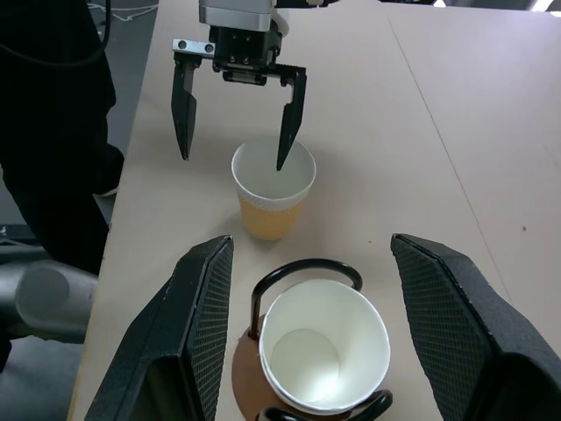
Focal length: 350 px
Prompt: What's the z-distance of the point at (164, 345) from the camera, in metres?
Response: 0.06

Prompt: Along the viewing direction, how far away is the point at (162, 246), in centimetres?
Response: 34

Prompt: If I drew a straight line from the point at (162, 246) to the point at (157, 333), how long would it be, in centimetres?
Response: 29

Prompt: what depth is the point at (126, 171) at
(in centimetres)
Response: 38

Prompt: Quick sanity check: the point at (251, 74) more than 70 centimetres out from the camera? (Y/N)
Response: N

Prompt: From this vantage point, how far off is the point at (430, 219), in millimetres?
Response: 389

